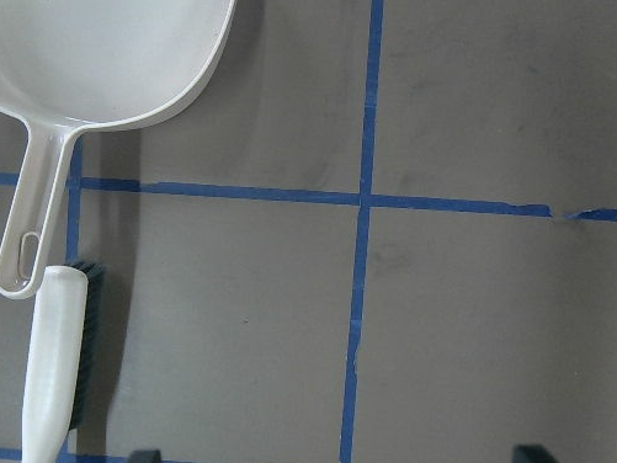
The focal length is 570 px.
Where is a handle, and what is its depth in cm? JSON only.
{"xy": [31, 225], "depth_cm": 41.3}
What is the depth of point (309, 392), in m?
0.484
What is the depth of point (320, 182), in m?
0.477
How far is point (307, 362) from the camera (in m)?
0.484
